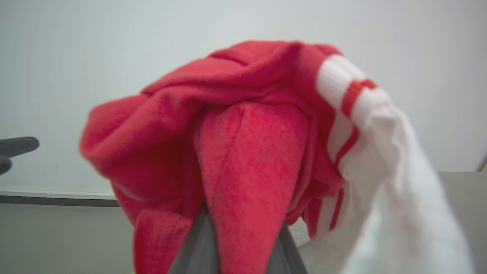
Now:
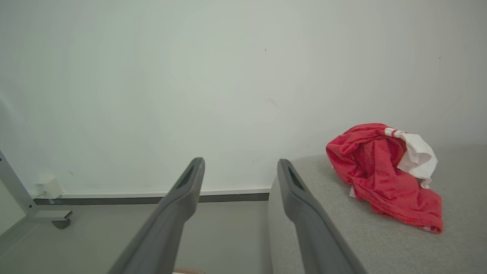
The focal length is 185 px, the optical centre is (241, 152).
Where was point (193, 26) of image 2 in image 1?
[152, 31]
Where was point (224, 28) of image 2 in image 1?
[184, 39]
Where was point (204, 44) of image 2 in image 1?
[162, 51]
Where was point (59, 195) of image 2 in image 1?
out of view
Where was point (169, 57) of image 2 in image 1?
[123, 56]
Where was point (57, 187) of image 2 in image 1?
out of view
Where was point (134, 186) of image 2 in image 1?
[68, 188]
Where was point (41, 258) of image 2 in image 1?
out of view
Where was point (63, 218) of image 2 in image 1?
out of view
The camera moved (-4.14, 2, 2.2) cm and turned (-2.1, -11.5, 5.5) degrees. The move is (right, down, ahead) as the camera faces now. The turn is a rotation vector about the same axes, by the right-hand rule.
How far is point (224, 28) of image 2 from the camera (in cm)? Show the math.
Match in image 1: (184, 39)
Lens distortion: small
With the camera's turn undone = (184, 39) rotated by (2.1, 11.5, -5.5) degrees = (211, 39)
Parallax in x = 211 − 224 = -13 px
Pixels from centre = 211 − 241 = -30 px
Depth = (focal length × move right − pixels from centre × move ahead) ÷ parallax = (185 × (-4.14) − (-30) × 2.2) ÷ (-13) = (-765.9 − (-66)) ÷ (-13) = -699.9 ÷ (-13) = 53.8 cm
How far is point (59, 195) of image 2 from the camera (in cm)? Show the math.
Match in image 1: out of view, so can't triangulate
Depth by eye ≈ 84.9 cm
